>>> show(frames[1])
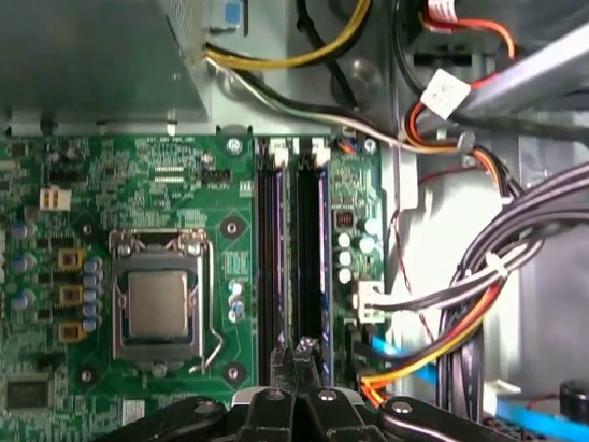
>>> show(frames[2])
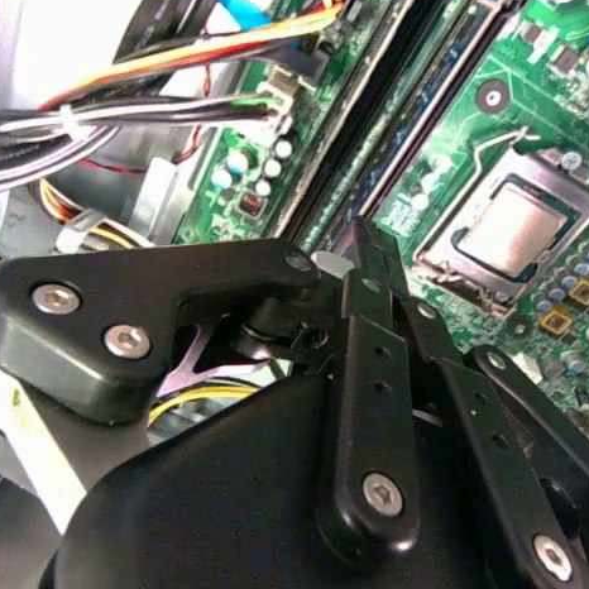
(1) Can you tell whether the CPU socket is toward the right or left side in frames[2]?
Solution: right
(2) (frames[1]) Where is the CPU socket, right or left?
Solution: left
